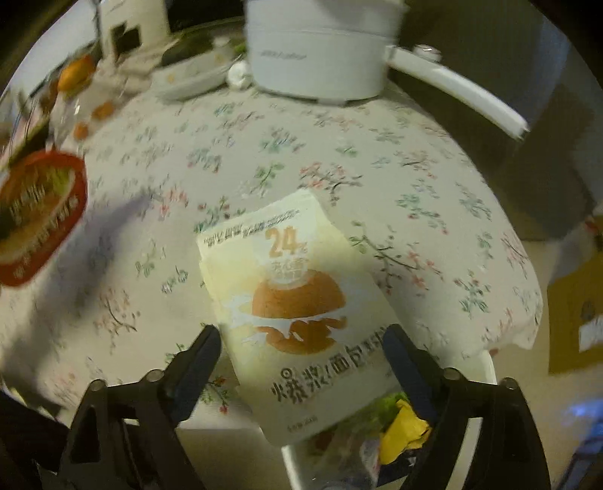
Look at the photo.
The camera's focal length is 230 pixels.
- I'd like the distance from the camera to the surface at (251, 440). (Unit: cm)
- 10.8 cm
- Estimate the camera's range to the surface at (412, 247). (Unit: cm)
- 16.7 cm
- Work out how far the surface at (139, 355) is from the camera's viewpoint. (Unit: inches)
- 4.9 in
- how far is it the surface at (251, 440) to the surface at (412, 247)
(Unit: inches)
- 7.0 in
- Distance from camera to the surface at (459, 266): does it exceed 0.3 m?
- no
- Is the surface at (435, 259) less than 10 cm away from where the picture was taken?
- no
